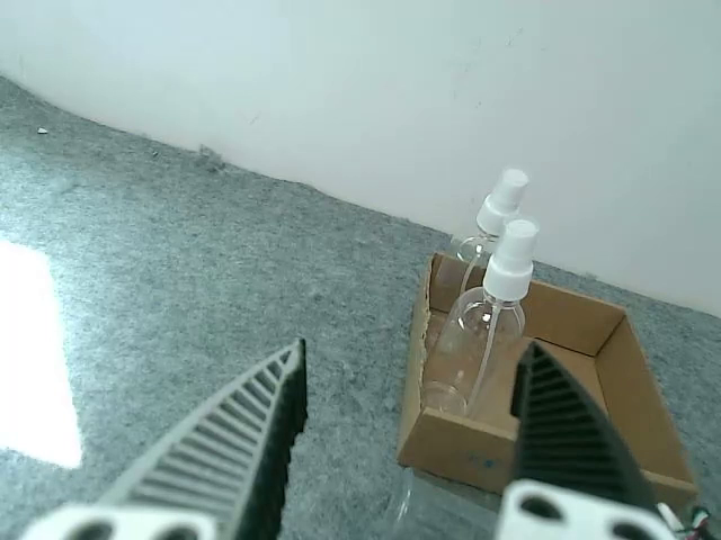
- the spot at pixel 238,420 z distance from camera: 9.6 cm
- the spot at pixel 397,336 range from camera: 39.1 cm
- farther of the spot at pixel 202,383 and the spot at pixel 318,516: The spot at pixel 202,383
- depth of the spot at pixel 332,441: 30.7 cm
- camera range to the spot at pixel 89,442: 27.1 cm
